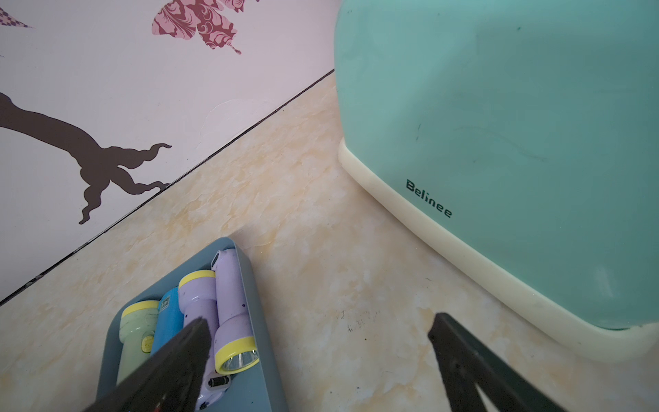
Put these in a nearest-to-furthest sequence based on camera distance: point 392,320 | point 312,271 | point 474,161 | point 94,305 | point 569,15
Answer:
point 569,15 < point 474,161 < point 392,320 < point 312,271 < point 94,305

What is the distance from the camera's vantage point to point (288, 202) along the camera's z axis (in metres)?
0.35

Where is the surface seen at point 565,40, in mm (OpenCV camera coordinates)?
(88, -53, 83)

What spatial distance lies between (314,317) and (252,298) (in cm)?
7.4

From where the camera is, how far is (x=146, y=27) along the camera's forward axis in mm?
381

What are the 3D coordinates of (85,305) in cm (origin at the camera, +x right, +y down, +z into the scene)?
(-41.1, 17.2, 40.1)

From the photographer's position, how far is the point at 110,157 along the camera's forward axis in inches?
17.90

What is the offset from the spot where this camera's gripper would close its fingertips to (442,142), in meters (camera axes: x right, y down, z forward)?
(0.077, -0.085, 0.052)

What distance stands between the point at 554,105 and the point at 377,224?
0.20 meters

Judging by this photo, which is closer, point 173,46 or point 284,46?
point 173,46

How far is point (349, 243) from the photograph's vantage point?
0.28 meters

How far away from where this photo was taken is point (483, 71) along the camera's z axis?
108 mm

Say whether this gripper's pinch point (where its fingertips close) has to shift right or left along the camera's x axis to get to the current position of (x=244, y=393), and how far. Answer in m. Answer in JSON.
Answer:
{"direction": "left", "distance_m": 0.077}

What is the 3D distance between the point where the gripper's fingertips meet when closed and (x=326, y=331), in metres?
0.15

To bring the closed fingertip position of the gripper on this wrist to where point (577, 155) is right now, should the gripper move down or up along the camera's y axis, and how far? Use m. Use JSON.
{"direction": "up", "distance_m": 0.068}

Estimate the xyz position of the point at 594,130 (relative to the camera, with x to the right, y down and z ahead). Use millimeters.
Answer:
(104, -25, 87)

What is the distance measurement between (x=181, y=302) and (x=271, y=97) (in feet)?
1.35

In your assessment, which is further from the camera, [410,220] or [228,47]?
[228,47]

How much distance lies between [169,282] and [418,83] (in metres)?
0.35

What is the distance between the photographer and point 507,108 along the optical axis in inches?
4.20

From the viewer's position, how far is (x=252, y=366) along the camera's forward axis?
0.24 metres

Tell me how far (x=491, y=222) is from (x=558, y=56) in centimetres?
9.6

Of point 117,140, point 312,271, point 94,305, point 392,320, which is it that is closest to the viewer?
point 392,320

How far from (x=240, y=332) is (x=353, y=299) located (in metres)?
0.11

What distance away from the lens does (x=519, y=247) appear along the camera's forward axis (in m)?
0.15

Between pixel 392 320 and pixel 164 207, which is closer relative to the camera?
pixel 392 320

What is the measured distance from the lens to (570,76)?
0.09 meters
